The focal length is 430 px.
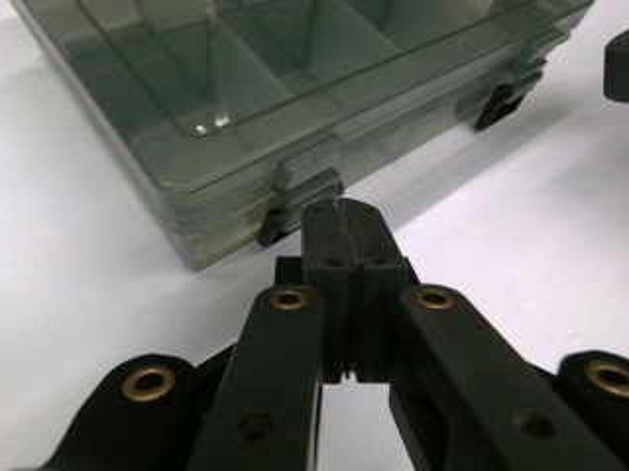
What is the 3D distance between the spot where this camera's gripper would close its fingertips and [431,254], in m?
0.063

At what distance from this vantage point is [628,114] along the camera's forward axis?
0.751ft

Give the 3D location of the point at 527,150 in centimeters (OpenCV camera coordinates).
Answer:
(10.0, -4.0, 20.2)

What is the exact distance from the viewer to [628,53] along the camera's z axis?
0.158 metres

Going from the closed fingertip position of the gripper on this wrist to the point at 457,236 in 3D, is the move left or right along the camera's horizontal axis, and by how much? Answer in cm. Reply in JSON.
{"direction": "right", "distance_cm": 4.8}

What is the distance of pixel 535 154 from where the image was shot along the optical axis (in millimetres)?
201

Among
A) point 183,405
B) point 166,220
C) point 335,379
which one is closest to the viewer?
point 183,405

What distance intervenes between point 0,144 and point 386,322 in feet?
0.511

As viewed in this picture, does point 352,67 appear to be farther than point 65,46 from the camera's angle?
Yes

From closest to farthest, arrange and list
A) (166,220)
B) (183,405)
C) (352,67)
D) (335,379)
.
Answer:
1. (183,405)
2. (335,379)
3. (166,220)
4. (352,67)

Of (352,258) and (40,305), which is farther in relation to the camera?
(40,305)

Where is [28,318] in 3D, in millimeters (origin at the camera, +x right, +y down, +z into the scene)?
(-86, 25, 127)

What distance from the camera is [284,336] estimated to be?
6.6 cm

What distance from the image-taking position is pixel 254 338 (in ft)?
0.214

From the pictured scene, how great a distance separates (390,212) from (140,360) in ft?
0.404

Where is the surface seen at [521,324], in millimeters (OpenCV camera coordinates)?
(75, 33, 155)

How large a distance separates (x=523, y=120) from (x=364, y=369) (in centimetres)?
17.7

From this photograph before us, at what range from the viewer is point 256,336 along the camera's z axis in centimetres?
6.6

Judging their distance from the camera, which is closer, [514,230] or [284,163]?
[284,163]

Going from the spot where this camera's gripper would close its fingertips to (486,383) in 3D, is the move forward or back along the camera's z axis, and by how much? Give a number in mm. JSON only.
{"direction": "back", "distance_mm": 56}

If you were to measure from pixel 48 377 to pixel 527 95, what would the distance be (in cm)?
24.2

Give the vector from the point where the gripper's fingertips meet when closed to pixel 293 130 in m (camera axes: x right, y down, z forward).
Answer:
(-0.014, -0.030, 0.004)

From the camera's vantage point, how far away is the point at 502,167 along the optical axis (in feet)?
0.632

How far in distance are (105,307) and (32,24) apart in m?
0.094

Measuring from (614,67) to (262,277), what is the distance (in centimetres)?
15.6

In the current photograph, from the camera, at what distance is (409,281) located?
0.284ft

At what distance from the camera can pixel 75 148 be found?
15.9 centimetres
